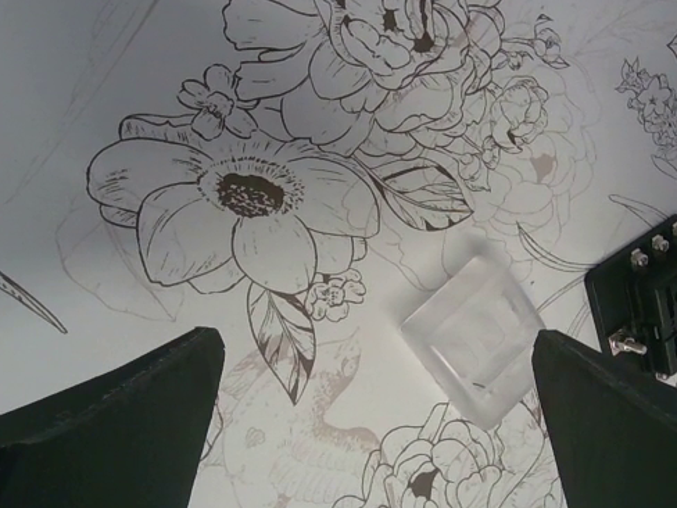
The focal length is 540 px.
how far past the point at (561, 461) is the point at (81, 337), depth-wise 0.060 m
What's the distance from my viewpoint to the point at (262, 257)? 0.198 m
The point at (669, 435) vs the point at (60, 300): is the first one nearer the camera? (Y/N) Y
